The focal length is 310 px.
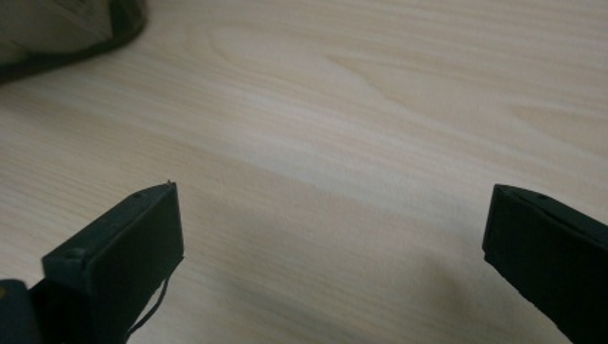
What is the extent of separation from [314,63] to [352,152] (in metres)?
0.055

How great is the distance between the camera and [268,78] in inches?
6.14

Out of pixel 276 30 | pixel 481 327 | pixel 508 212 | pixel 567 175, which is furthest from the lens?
pixel 276 30

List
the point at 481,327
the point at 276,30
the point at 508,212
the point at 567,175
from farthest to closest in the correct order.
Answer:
the point at 276,30, the point at 567,175, the point at 481,327, the point at 508,212

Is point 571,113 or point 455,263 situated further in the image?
point 571,113

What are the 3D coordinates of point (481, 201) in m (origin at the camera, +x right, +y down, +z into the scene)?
(0.070, 0.012, 0.123)

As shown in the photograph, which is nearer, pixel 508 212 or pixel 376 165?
pixel 508 212

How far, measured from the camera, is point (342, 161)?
133 mm

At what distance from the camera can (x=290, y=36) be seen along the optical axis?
0.169m

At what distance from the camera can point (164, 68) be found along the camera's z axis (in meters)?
0.162

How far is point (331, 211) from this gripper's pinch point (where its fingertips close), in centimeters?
1.4

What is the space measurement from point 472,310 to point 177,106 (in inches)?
5.86

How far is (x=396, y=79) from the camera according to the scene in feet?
0.500

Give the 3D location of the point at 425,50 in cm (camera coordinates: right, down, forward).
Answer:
(6.3, -6.3, 16.0)

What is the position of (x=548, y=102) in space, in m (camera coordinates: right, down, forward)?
(0.113, -0.032, 0.143)

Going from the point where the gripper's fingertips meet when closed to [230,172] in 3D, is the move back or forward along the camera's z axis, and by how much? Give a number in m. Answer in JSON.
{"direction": "forward", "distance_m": 0.021}

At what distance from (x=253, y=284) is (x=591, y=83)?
0.178 meters

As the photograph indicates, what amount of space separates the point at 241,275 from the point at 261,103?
0.259ft

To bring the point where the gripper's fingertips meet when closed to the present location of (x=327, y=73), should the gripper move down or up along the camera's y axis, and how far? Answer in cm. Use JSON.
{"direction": "up", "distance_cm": 5.6}

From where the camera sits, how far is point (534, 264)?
0.235 ft

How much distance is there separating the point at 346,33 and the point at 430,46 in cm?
4.5

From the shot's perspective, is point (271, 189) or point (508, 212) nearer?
point (508, 212)

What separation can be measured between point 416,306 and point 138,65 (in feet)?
0.566

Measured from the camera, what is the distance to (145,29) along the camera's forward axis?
0.177 m

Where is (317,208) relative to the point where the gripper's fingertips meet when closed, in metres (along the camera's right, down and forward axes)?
(-0.003, 0.008, 0.012)

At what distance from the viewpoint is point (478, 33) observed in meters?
0.164

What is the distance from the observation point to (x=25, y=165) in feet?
0.456
